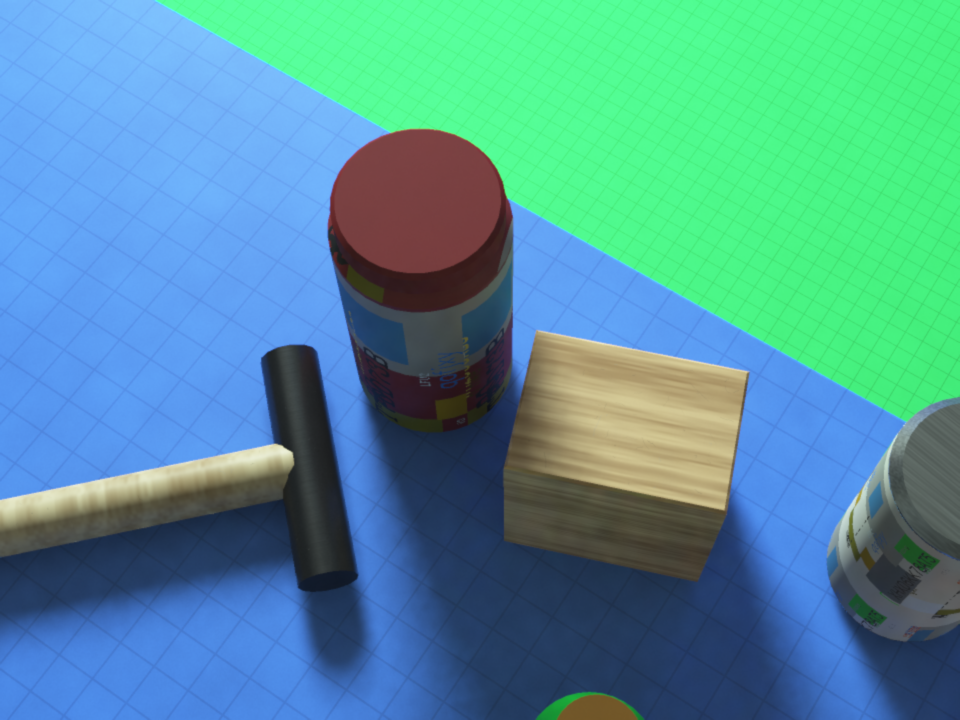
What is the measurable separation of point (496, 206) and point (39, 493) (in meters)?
0.251

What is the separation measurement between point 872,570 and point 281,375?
27.1 cm

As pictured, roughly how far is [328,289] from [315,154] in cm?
7.8

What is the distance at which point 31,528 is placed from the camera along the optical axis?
0.627 meters

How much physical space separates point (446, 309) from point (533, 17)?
129.0cm

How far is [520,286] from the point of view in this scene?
2.294 feet

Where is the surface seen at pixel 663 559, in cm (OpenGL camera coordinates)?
(7.9, -8.6, -61.7)

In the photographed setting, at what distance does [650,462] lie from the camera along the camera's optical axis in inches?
22.01

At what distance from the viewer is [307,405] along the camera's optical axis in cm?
64.7

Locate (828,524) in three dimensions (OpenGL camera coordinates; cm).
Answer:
(15.7, -7.4, -64.6)

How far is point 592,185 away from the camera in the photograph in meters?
1.670

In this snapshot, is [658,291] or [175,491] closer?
[175,491]

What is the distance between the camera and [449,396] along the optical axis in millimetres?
626

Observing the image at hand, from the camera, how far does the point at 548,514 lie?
59.7 cm

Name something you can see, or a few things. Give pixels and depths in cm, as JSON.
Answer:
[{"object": "jar", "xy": [425, 276], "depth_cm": 53.2}]

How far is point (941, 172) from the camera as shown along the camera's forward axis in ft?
5.479

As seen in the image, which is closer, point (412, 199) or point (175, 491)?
point (412, 199)

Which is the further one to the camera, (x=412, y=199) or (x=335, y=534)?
(x=335, y=534)
